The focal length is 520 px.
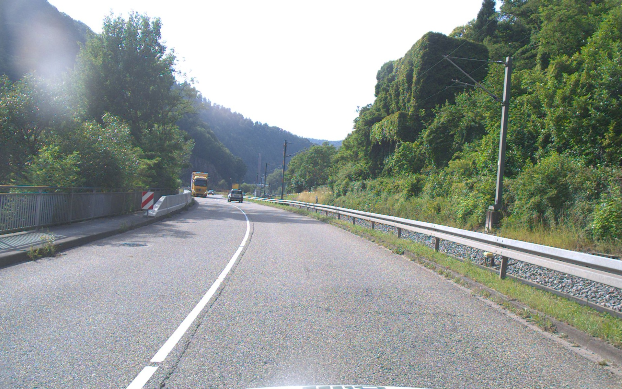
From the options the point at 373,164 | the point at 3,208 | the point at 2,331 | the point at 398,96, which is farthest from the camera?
the point at 373,164

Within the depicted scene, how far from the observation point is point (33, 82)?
22.2 metres

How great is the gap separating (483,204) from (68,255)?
18508 millimetres

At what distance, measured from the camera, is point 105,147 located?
21358 mm

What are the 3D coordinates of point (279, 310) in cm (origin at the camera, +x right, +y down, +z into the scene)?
(-48, 149, 687)

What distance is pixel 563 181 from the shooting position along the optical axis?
19503 mm

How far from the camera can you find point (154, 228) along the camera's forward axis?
20331mm

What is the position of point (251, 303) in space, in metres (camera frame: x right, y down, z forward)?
(-0.90, 1.48, 7.22)

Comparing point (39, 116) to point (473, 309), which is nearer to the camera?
point (473, 309)

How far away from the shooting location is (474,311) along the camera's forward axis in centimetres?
702

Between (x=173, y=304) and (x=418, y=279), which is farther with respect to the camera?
(x=418, y=279)

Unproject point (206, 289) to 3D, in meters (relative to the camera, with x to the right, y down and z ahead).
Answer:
(-1.71, 1.45, 8.13)

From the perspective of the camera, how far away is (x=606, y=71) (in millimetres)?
21122

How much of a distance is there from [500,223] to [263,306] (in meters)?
18.2

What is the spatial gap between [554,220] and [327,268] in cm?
1250

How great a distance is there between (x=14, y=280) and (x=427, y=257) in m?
8.24

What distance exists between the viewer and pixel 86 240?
14325mm

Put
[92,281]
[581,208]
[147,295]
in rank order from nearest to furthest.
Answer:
[147,295], [92,281], [581,208]

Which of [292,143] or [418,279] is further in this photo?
[292,143]

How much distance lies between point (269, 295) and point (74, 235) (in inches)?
346

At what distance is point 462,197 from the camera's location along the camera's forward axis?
90.5 ft

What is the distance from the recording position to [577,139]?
23.5m

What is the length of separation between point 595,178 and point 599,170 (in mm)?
369
